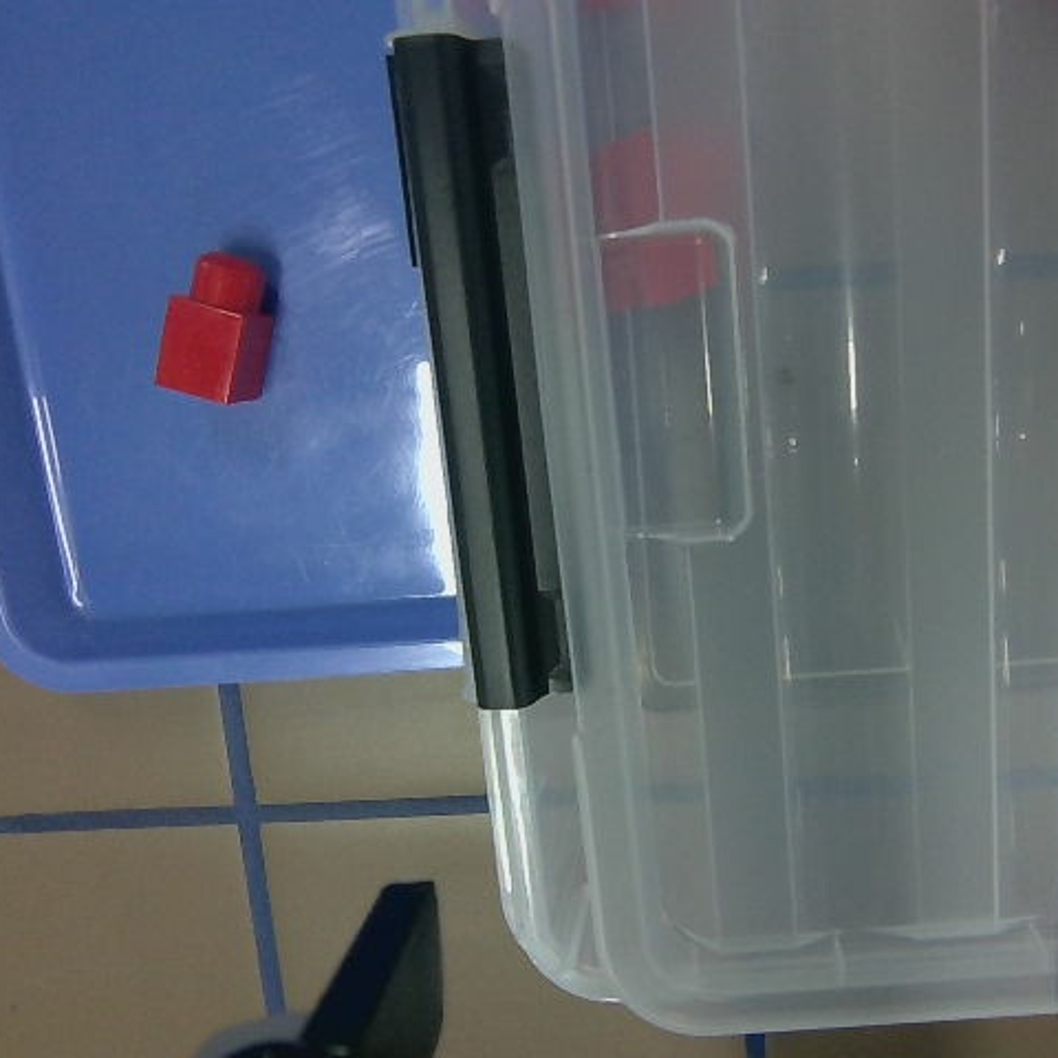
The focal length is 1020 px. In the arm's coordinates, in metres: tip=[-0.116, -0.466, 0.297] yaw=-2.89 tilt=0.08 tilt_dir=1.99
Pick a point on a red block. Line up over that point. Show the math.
Red block: at (214, 340)
Where the gripper would land: (688, 534)
Offset right in the image ≈ -0.189 m
Offset up in the image ≈ 0.090 m
Image right, in the arm's axes = (cos(yaw), sin(yaw)) = (cos(-2.89), sin(-2.89)) = (-0.969, -0.249)
Image up, in the arm's axes = (-sin(yaw), cos(yaw)) = (0.249, -0.969)
Move = offset right × image right + offset up × image up = -0.189 × (-0.969, -0.249) + 0.090 × (0.249, -0.969) = (0.206, -0.040) m
Target = tip + move = (-0.116, -0.466) + (0.206, -0.040) = (0.090, -0.506) m
Length of the move = √(0.206² + (-0.040)²) = 0.210 m
Already lined up (within 0.02 m)? 0.210 ≥ 0.02, so no
